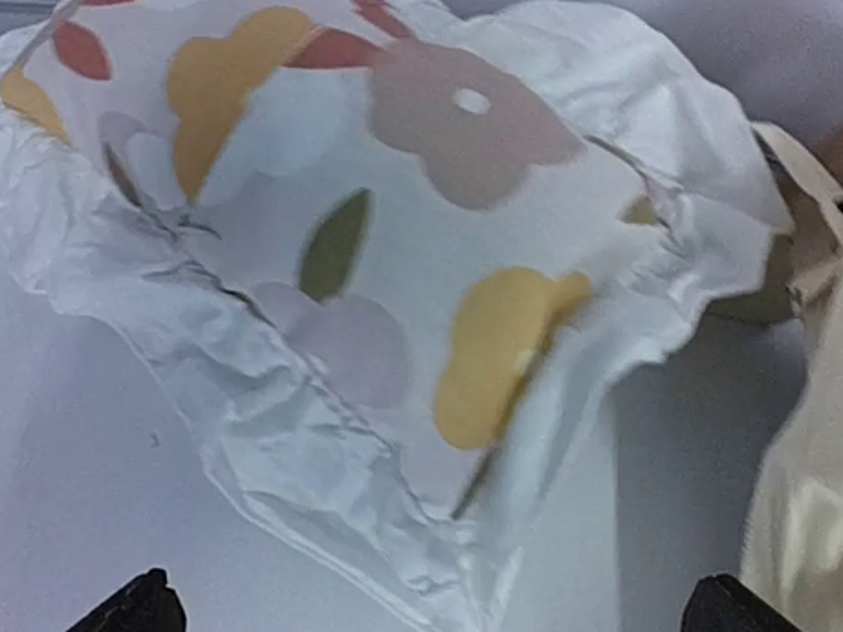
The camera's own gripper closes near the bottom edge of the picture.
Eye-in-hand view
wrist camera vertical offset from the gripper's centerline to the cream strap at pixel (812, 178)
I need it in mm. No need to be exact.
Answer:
48 millimetres up
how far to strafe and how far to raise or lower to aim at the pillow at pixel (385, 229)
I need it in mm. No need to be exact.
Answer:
14 millimetres left, then 33 millimetres up
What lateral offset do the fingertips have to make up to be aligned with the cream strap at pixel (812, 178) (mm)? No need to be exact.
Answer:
125 millimetres right
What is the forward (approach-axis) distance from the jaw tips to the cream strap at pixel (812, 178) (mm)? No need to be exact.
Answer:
approx. 119 millimetres
